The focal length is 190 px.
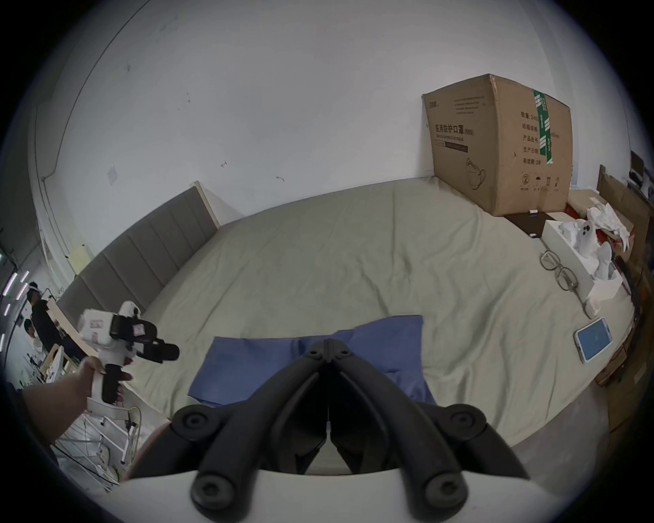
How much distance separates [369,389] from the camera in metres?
0.063

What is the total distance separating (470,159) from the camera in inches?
22.04

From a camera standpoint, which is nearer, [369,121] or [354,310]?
[354,310]

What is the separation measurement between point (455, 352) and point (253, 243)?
800 mm

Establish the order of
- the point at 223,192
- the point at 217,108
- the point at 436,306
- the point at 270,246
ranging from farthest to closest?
the point at 223,192
the point at 217,108
the point at 270,246
the point at 436,306

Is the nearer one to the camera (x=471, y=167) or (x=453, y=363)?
(x=453, y=363)

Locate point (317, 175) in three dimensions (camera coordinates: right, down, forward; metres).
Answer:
(-0.057, -0.508, 1.071)

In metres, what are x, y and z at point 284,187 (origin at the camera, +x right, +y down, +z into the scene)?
(-0.262, -0.463, 1.124)

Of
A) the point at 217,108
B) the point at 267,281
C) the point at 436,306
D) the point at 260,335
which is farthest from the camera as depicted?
the point at 217,108

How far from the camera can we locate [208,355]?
1.200 ft

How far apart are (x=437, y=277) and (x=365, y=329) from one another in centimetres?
20.5

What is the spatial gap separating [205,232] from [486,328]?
144.0cm

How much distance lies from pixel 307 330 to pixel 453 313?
28.8 centimetres

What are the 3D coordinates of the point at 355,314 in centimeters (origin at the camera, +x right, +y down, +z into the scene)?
(5.7, 10.5, 37.6)

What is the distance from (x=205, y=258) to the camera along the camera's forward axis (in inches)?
33.33

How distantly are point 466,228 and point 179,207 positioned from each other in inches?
55.61

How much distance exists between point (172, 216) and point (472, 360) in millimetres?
1361

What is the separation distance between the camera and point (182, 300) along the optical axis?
0.593m

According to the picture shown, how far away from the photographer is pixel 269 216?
1.050 m

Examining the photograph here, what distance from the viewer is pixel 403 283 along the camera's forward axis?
0.405 metres

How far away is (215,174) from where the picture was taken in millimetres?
1075

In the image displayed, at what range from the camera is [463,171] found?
65.1 cm
